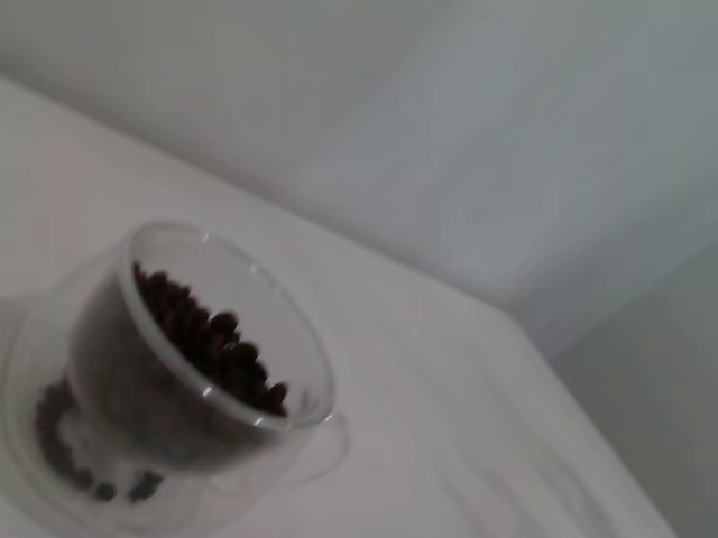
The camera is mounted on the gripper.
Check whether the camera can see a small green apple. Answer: No.
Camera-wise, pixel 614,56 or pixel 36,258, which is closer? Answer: Pixel 36,258 is the nearer one.
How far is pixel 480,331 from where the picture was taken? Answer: Around 30.3 inches.
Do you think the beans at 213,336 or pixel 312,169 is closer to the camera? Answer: The beans at 213,336 is nearer.
